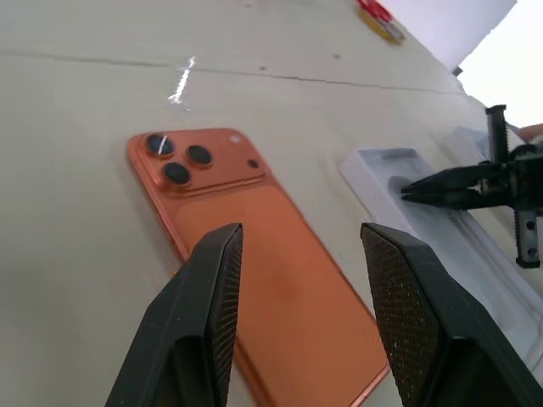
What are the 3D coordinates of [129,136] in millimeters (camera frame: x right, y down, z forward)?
(-76, -38, 180)

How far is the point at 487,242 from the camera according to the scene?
0.29 m

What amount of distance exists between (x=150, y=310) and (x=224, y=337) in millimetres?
16

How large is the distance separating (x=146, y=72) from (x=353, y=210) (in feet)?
0.56

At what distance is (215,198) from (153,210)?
0.102 ft

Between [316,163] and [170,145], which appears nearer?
[170,145]

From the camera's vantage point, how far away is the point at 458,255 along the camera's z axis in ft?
0.87

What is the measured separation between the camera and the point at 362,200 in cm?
25.2

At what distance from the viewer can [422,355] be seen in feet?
0.21

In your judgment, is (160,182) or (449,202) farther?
(449,202)

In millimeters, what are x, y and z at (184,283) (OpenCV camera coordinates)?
(-18, 16, 70)

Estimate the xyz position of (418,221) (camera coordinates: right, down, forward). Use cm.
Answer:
(11.8, 1.2, 26.9)

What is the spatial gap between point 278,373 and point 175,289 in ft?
0.27

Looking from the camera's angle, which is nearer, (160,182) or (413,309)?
(413,309)

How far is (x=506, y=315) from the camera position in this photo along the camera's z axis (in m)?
0.25

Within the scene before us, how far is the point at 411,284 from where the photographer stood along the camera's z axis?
2.73 inches

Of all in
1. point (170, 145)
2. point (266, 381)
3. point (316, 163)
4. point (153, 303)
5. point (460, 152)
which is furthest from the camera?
point (460, 152)

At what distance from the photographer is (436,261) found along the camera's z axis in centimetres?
7.3

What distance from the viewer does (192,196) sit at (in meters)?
0.17

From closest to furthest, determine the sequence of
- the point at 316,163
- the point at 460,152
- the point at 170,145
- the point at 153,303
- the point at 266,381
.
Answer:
1. the point at 153,303
2. the point at 266,381
3. the point at 170,145
4. the point at 316,163
5. the point at 460,152

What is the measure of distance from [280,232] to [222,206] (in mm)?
34

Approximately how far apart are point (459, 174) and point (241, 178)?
0.584ft

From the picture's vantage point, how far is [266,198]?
0.19 m
